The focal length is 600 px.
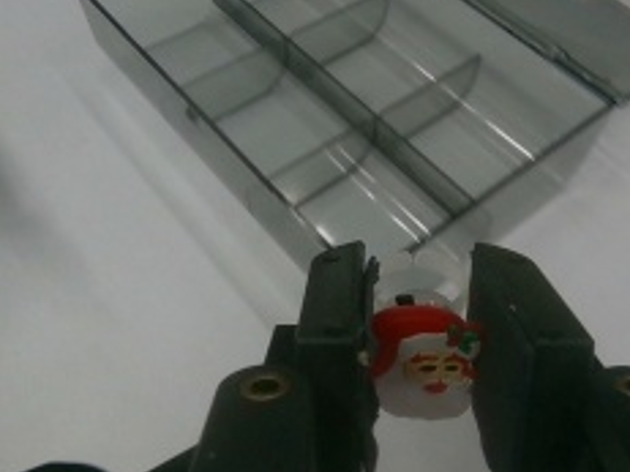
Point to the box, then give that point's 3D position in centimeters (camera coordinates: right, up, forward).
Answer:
(355, 115), at (1.8, 5.1, 25.6)

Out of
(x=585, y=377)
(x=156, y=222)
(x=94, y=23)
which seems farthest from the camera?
(x=94, y=23)

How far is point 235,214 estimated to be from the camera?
0.786 feet

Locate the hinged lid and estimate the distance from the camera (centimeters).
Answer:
[576,20], 30.6 centimeters

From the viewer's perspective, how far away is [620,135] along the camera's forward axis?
0.262m

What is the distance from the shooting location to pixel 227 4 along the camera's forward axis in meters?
0.288

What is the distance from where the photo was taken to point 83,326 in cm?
21.3

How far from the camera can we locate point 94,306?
21.8 cm

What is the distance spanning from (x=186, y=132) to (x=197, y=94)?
0.064ft

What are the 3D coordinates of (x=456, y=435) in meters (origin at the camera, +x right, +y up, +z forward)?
(0.047, -0.066, 0.189)

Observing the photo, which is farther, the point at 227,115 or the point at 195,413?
the point at 227,115

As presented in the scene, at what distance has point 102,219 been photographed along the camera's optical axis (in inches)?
9.41

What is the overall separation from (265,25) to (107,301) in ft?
0.455

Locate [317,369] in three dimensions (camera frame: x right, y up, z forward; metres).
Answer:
(0.000, -0.017, 0.075)

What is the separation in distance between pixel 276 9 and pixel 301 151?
0.310 feet

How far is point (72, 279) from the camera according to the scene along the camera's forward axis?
0.224 m

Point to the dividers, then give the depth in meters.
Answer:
(323, 55), 0.281 meters

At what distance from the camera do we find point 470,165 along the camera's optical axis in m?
0.248

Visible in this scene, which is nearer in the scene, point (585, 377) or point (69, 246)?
point (585, 377)

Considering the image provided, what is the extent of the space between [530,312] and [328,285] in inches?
1.14
